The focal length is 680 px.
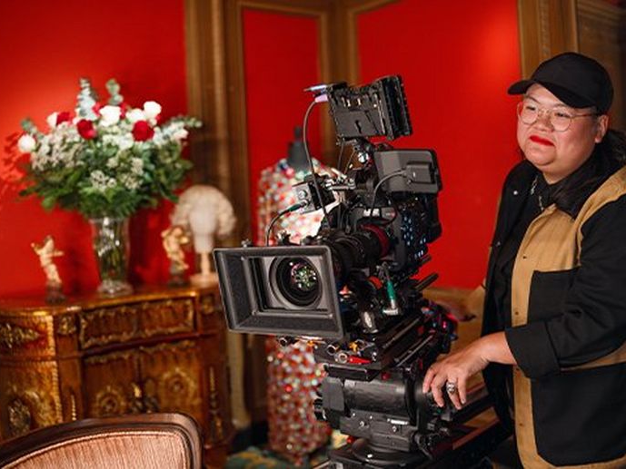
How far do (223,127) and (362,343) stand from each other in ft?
8.23

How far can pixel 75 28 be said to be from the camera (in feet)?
10.6

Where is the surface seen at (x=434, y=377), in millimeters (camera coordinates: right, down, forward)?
(237, 279, 1324)

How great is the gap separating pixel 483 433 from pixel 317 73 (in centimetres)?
281

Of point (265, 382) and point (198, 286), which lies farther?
point (265, 382)

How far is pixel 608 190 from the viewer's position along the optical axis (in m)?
1.41

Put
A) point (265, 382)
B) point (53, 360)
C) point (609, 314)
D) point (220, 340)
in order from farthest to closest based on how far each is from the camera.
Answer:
1. point (265, 382)
2. point (220, 340)
3. point (53, 360)
4. point (609, 314)

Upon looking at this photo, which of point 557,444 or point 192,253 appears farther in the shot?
point 192,253

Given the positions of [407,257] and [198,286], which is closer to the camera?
[407,257]

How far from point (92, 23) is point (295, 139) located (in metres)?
1.13

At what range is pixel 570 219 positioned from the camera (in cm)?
149

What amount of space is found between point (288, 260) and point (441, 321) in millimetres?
403

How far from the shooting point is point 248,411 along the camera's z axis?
3.74 m

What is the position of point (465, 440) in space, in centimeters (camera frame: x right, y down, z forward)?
(33, 44, 147)

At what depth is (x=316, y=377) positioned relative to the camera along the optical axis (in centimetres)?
321

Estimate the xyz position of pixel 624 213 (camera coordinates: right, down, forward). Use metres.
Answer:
(0.62, -0.04, 1.36)

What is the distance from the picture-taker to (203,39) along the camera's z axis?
3.57 metres

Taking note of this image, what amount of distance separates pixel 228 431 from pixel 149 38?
1981 millimetres

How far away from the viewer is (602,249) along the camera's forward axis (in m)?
1.34

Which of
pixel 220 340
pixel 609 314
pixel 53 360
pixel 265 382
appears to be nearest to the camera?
pixel 609 314

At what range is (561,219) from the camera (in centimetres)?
151

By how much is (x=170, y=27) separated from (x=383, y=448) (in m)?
2.74

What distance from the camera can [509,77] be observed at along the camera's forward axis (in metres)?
3.07
